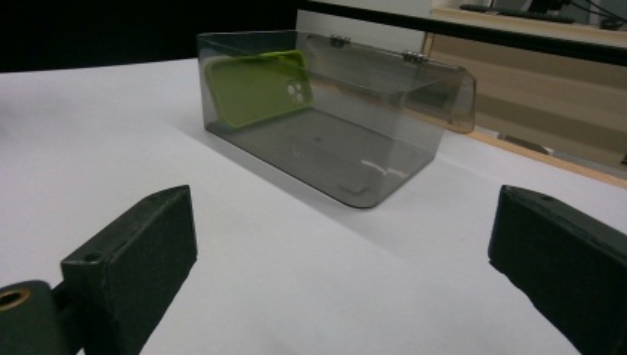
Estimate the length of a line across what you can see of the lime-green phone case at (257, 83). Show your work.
True span ≈ 5.6 cm
Opposite edges: (250, 55), (268, 119)
Span in the image = sqrt((268 - 250)^2 + (119 - 55)^2) = 66 px
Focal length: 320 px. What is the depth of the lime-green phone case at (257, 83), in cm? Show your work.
Distance from the camera = focal length * true span / span in the image = 320 * 5.6 / 66 = 27.2 cm
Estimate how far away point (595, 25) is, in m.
1.172
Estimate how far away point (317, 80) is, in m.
0.238
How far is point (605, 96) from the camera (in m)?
1.098
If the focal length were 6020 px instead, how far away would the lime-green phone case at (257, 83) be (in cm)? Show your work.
Distance from the camera = focal length * true span / span in the image = 6020 * 5.6 / 66 = 510.8 cm
